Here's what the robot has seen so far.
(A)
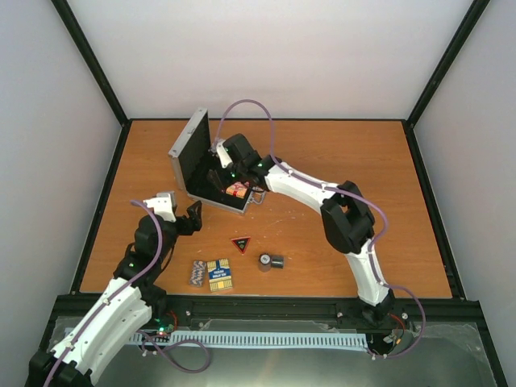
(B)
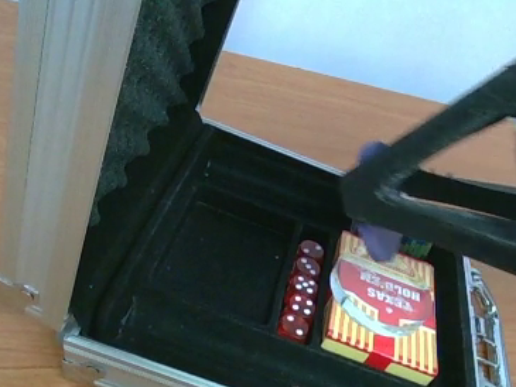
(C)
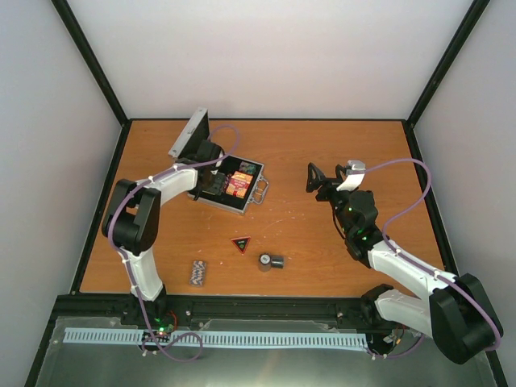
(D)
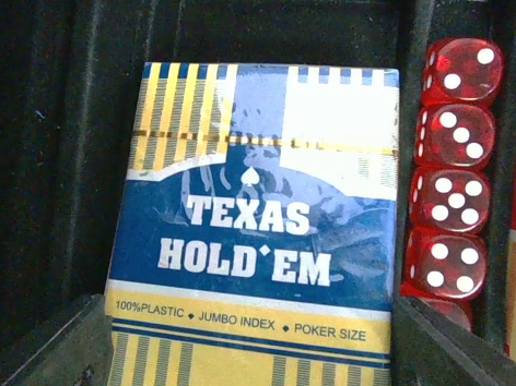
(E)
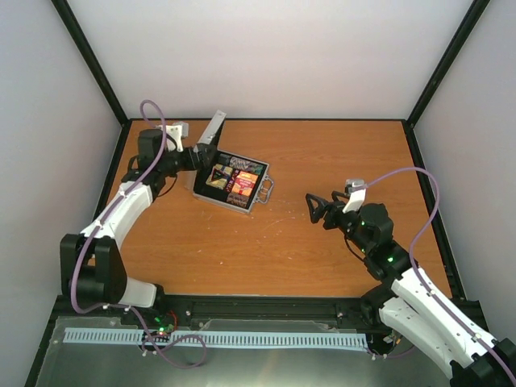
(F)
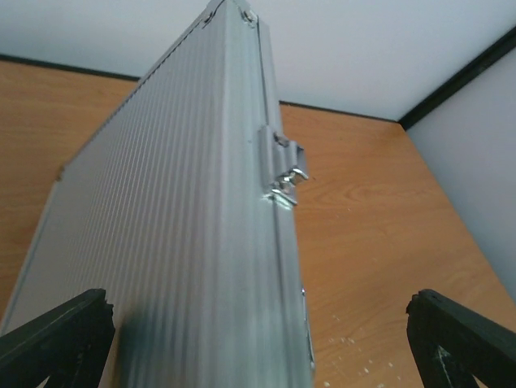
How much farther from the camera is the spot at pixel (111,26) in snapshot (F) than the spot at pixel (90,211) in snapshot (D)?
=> 25.9 cm.
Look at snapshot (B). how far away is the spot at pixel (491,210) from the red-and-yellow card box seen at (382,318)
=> 10.7 cm.
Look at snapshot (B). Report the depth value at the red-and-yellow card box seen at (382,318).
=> 30.0 cm.
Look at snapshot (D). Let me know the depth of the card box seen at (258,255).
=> 9.4 cm.
